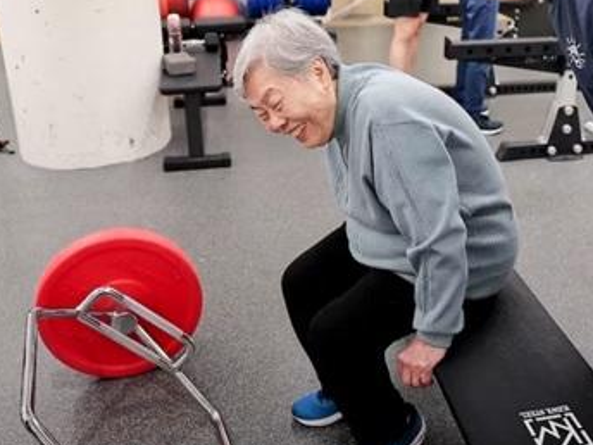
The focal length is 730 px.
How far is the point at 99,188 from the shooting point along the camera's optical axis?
3082mm

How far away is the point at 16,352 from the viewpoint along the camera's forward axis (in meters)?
2.05

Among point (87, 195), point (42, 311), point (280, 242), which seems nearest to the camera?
point (42, 311)

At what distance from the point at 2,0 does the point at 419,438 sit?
247 centimetres

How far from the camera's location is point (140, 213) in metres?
2.85

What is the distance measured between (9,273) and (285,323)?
97 centimetres

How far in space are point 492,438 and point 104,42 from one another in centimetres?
258

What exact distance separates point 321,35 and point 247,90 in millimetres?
159

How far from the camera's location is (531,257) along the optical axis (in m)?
2.35

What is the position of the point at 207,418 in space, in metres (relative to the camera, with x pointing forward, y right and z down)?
(1.77, -0.20, 0.46)

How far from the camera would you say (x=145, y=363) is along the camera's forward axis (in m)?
1.88

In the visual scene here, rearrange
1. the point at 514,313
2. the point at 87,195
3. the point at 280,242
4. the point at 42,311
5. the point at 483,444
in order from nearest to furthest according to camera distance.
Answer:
the point at 483,444, the point at 514,313, the point at 42,311, the point at 280,242, the point at 87,195

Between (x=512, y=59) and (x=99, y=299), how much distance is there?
1.89 metres

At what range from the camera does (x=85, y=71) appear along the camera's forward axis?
310 centimetres

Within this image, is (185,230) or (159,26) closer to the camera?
(185,230)

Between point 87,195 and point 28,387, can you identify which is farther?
point 87,195

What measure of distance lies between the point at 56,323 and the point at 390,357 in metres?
0.82

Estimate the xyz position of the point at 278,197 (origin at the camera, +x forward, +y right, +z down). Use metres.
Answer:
(2.94, -0.07, -0.10)

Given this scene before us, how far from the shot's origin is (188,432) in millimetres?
1729

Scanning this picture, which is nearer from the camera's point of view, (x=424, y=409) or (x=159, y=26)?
(x=424, y=409)

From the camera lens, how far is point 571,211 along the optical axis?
8.77ft

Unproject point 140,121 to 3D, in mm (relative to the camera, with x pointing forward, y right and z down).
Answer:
(3320, -695, -456)

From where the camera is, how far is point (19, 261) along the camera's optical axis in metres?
2.53
